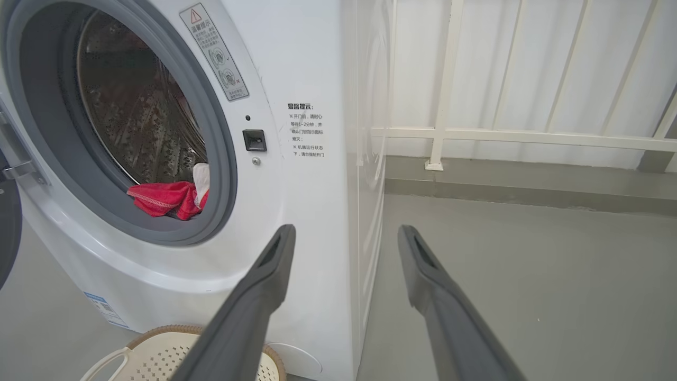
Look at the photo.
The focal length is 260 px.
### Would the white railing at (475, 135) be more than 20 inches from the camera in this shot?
yes

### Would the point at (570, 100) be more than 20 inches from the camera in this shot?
yes

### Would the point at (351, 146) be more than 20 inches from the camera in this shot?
no

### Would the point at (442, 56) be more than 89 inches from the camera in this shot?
no

